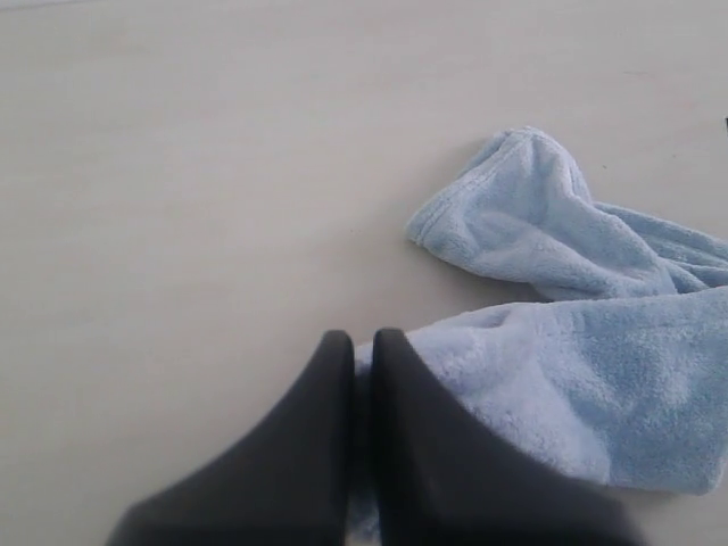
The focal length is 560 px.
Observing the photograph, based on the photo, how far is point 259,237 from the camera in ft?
1.573

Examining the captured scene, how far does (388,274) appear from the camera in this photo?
0.463 m

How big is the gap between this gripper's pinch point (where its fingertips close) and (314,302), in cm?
33.1

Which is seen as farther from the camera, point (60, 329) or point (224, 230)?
point (224, 230)

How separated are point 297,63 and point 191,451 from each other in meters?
0.399

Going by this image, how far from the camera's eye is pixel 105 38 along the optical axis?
607mm

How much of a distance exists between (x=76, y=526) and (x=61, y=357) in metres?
0.118

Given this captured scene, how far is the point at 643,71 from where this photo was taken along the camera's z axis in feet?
1.978

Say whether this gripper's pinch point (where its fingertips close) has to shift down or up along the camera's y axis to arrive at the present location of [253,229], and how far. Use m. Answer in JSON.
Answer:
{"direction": "up", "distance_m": 0.048}

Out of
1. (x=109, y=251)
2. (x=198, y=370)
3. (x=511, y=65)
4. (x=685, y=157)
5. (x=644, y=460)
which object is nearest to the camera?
(x=644, y=460)

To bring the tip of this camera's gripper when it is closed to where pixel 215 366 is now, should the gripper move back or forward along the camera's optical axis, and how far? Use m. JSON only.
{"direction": "forward", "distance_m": 0.298}

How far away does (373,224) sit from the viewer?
0.490 metres

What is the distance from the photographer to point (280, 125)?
54.9 centimetres

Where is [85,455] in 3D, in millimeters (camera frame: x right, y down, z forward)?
(-186, 140, 382)

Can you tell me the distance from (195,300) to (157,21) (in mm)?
356

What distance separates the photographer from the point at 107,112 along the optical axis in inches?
21.67

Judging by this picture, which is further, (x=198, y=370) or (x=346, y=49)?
(x=346, y=49)

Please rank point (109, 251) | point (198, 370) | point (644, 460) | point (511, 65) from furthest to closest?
point (511, 65), point (109, 251), point (198, 370), point (644, 460)

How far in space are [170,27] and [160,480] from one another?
471 millimetres

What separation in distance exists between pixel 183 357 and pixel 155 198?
0.509ft

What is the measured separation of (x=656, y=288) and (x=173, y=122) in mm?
444

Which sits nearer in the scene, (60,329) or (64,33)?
(60,329)

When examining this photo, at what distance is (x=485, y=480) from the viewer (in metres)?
0.063

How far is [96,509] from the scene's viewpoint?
365mm

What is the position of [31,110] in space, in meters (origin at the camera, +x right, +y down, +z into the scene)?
(-0.319, -0.132, 0.546)

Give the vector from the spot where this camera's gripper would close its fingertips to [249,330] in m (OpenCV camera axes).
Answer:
(-0.088, 0.032, 0.314)

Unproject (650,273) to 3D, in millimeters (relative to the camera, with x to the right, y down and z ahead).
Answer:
(209, 19, 410)
